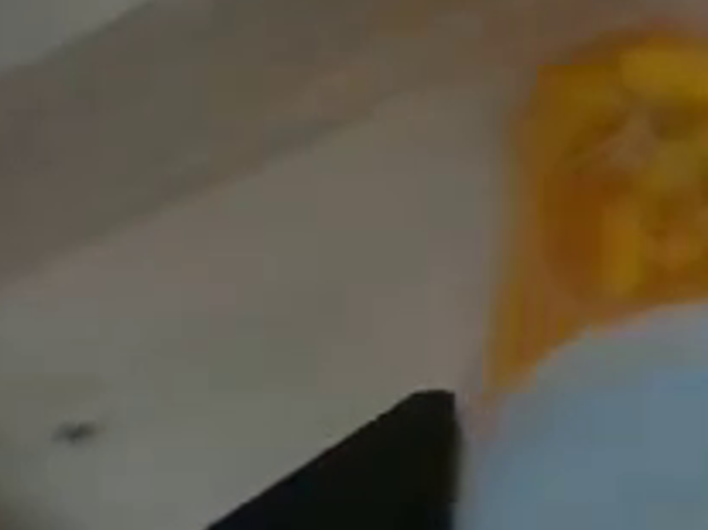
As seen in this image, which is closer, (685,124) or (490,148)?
(685,124)

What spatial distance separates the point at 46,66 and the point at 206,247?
0.031 metres

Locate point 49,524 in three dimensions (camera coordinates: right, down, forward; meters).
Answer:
(-0.046, 0.041, 0.188)

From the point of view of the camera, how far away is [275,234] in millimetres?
152

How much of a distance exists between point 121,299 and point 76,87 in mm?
33

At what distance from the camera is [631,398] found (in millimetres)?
77

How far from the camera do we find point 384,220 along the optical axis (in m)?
0.150

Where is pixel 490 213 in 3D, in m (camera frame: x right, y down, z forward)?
(0.019, -0.007, 0.148)

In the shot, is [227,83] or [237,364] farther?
[237,364]

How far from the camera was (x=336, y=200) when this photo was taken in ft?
0.485

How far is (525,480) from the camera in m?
0.081

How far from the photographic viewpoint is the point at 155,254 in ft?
0.506

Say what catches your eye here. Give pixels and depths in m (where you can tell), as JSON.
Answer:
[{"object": "orange bottle", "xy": [661, 223]}, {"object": "pill bottle", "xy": [696, 449], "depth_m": 0.077}, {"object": "tabletop", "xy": [15, 8], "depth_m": 0.132}]

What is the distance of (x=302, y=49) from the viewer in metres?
0.134

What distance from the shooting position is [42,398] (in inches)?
6.73

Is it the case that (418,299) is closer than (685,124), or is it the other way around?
(685,124)

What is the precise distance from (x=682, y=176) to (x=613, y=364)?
29 mm
